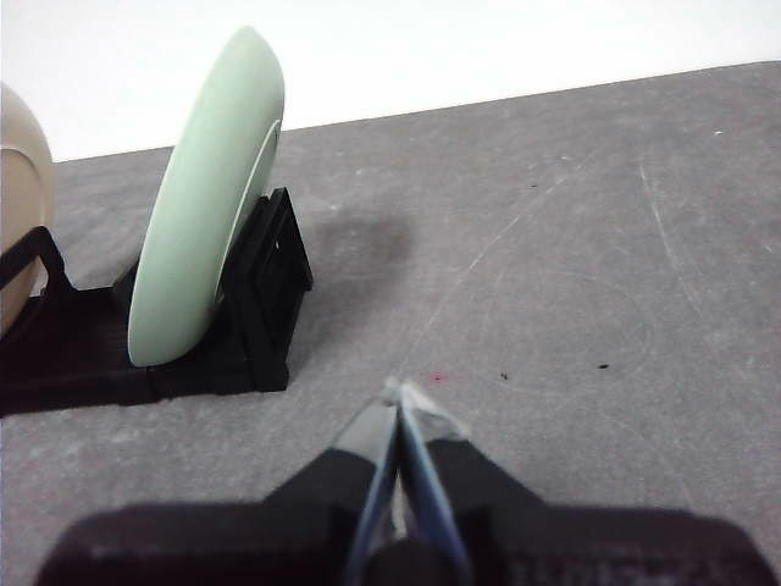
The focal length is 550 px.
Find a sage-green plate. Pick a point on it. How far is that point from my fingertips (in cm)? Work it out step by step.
Where the fingertips would meet: pixel (399, 397), depth ≈ 13.4 cm
Sage-green plate: pixel (215, 177), depth ≈ 23.9 cm
Ahead = object depth - fingertip depth = 23.9 - 13.4 = 10.5 cm
Right of the fingertips ≈ -8.0 cm
Down from the fingertips ≈ -7.5 cm
Total distance = sqrt(ahead^2 + right^2 + down^2) = sqrt(10.5^2 + (-8.0)^2 + (-7.5)^2) = 15.2 cm
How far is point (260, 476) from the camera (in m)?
0.271
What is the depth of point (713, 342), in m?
0.299
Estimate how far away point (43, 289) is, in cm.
41.5
